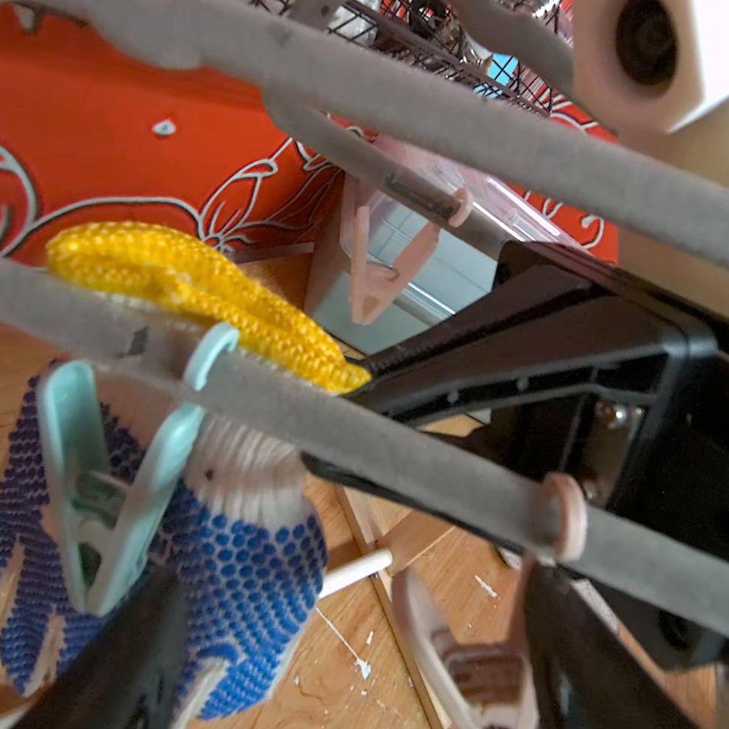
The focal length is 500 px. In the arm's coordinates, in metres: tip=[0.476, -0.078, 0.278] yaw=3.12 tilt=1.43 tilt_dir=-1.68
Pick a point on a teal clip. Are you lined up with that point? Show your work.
Teal clip: at (115, 557)
Spot straight below the gripper: (208, 708)
Error right in the image ≈ -0.038 m
Error up in the image ≈ 0.010 m
Image right, in the arm's axes = (cos(yaw), sin(yaw)) = (cos(3.12), sin(3.12)) = (-1.000, 0.022)
Image up, in the arm's axes = (-sin(yaw), cos(yaw)) = (-0.022, -1.000)
Move = error right · image right + error up · image up = -0.038 · (-1.000, 0.022) + 0.010 · (-0.022, -1.000) = (0.038, -0.011) m
New position = tip + move = (0.476, -0.078) + (0.038, -0.011) = (0.514, -0.089) m
Length of the move = √(0.038² + (-0.011)²) = 0.040 m
Lined up (within 0.02 m)? 0.040 ≥ 0.02, so no
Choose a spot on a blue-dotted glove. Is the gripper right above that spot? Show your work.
Blue-dotted glove: at (240, 541)
Spot straight below the gripper: (208, 708)
Error right in the image ≈ -0.013 m, ignoring height (the point only appears right of the landing spot because of the viewpoint)
Error up in the image ≈ 0.019 m
Image right, in the arm's axes = (cos(yaw), sin(yaw)) = (cos(3.12), sin(3.12)) = (-1.000, 0.022)
Image up, in the arm's axes = (-sin(yaw), cos(yaw)) = (-0.022, -1.000)
Move = error right · image right + error up · image up = -0.013 · (-1.000, 0.022) + 0.019 · (-0.022, -1.000) = (0.013, -0.019) m
New position = tip + move = (0.476, -0.078) + (0.013, -0.019) = (0.489, -0.097) m
Length of the move = √(0.013² + (-0.019)²) = 0.023 m
Lined up (within 0.02 m)? 0.023 ≥ 0.02, so no
